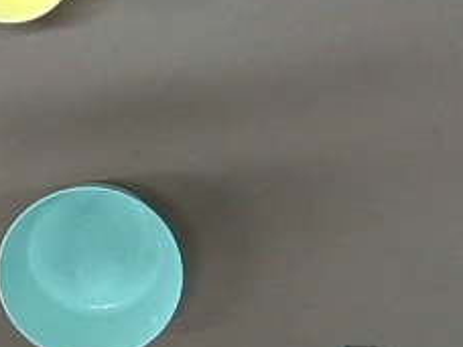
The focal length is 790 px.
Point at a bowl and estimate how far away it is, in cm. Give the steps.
Pixel: (90, 266)
Endpoints: (9, 314), (171, 233)
Size in the image = sqrt((171 - 9)^2 + (314 - 233)^2) = 181 px
Physical size ≈ 12.1 cm
Depth = focal length * physical size / size in the image = 790 * 12.1 / 181 = 52.8 cm
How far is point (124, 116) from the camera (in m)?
0.532
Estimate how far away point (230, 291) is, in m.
0.552
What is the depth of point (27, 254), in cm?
54.1
